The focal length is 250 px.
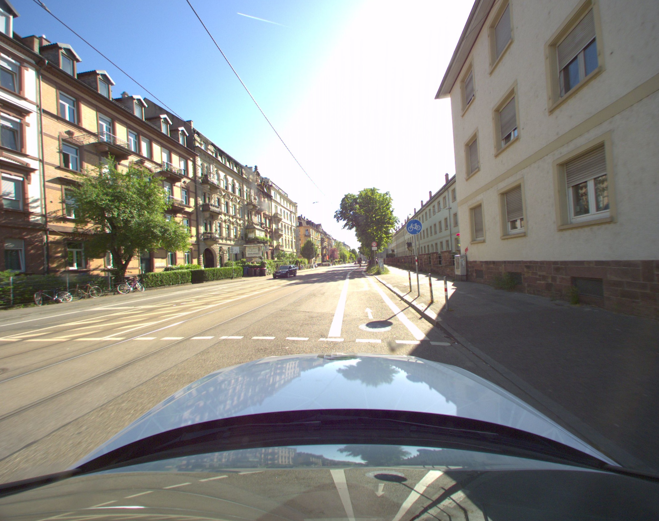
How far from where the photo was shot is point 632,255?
4.65m

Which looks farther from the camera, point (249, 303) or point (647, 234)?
point (249, 303)

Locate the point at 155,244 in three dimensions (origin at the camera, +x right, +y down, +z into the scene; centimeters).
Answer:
(-1522, -125, 2107)

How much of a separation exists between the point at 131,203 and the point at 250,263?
90.6ft

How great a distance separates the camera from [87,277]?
15973mm

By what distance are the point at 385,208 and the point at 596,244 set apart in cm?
2635

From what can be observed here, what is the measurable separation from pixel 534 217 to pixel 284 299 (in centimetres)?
931

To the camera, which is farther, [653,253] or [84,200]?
[84,200]

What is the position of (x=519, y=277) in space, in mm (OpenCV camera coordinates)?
(6115, 612, 8133)

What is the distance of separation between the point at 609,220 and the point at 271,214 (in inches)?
2192

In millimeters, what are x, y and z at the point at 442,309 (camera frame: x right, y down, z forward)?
(2992, 1383, 6819)

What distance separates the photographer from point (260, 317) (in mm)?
7280

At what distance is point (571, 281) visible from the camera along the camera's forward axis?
6036mm

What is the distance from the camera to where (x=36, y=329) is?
7.36m

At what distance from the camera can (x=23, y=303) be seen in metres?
12.1

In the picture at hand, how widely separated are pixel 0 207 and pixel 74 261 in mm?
4935

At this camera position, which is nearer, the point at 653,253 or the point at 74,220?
the point at 653,253

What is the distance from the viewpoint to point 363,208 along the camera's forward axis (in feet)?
100

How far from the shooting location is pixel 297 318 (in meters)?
6.91

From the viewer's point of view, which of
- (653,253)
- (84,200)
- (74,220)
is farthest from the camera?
(74,220)

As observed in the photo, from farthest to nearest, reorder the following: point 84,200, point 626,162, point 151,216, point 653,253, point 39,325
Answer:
point 151,216
point 84,200
point 39,325
point 626,162
point 653,253

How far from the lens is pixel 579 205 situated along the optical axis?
20.4ft

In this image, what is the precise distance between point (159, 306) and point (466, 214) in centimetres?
1475
